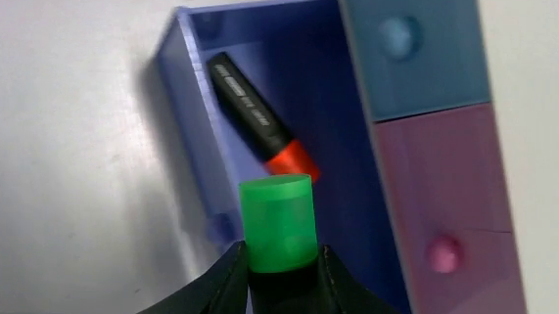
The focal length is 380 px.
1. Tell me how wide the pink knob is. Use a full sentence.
The pink knob measures 17 mm across.
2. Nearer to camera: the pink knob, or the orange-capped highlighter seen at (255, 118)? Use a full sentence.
Out of the pink knob and the orange-capped highlighter seen at (255, 118), closest to the camera is the pink knob.
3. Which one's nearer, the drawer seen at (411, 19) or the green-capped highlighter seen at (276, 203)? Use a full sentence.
Of the drawer seen at (411, 19) and the green-capped highlighter seen at (276, 203), the camera is closer to the green-capped highlighter.
